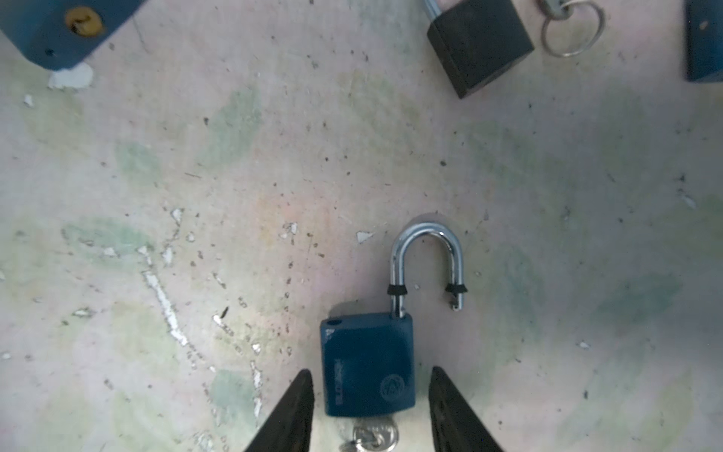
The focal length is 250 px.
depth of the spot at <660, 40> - 4.4 inches
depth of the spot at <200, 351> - 4.3 inches
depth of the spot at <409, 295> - 4.5 inches
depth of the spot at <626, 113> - 4.4 inches
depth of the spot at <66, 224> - 4.1 inches
